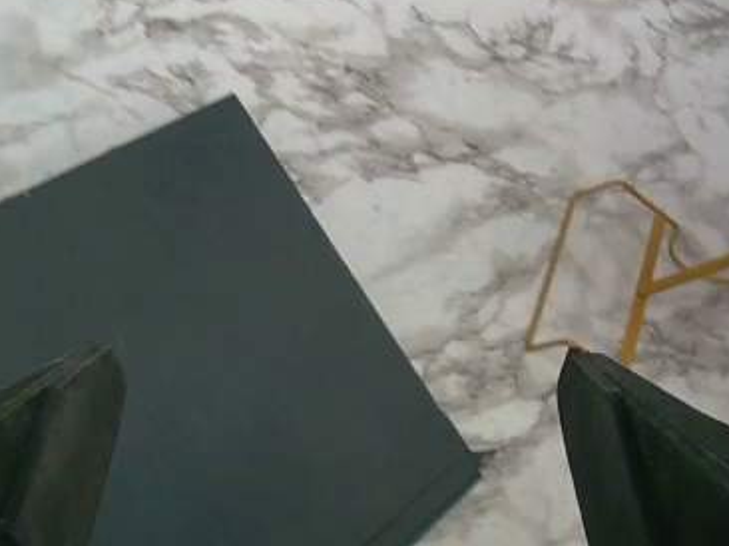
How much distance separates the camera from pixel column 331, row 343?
475 millimetres
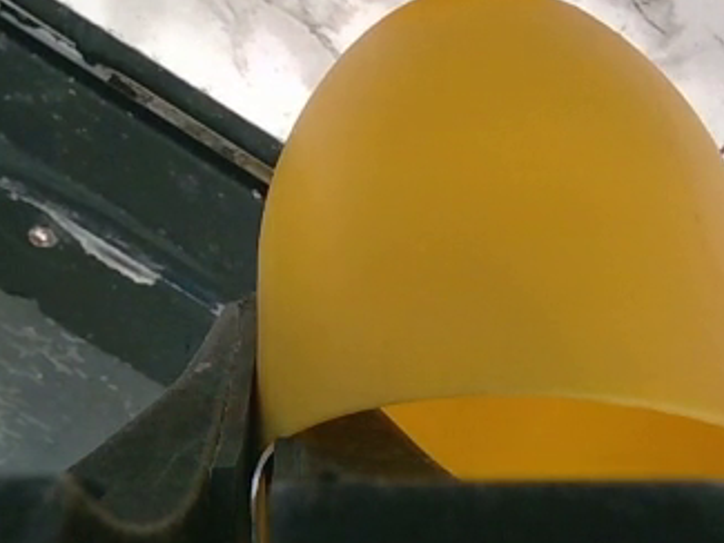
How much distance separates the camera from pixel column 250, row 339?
122 millimetres
